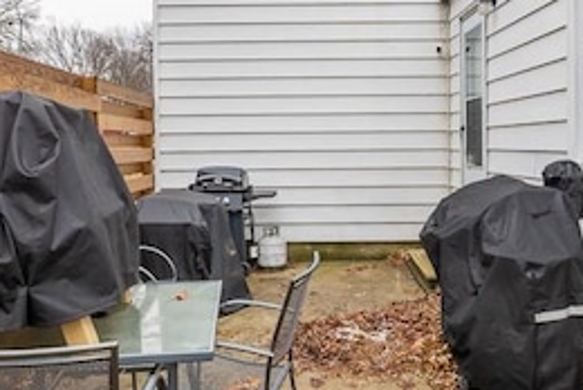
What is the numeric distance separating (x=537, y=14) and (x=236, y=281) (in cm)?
293

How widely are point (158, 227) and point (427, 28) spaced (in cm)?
411

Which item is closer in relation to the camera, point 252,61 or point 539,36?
point 539,36

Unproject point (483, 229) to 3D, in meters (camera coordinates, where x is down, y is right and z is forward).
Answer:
(0.17, 0.98, 3.32)

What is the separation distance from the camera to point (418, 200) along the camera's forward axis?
280 inches

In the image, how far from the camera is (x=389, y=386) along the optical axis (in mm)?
3750

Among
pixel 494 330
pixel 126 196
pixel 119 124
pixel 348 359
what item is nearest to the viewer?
pixel 126 196

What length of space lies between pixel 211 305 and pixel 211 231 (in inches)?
68.2

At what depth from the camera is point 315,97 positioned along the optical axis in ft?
23.0

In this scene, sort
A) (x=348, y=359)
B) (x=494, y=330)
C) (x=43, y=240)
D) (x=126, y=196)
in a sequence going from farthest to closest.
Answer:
(x=348, y=359)
(x=494, y=330)
(x=126, y=196)
(x=43, y=240)

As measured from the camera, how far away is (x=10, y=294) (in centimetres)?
203

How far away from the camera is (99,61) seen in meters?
24.9

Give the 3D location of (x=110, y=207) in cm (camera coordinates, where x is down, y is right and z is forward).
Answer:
(4, -64, 234)

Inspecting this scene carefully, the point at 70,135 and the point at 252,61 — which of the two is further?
the point at 252,61

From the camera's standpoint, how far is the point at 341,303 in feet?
17.9

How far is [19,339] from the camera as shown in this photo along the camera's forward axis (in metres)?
2.43

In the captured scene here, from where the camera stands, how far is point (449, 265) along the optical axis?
354 centimetres

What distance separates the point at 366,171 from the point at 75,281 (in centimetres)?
523

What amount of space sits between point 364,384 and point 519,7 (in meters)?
3.07

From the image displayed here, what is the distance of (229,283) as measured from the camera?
4803mm

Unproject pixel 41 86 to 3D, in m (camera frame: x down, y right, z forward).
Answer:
(-0.71, -1.61, 4.22)

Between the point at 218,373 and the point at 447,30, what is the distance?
506 cm

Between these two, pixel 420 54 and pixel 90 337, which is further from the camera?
pixel 420 54
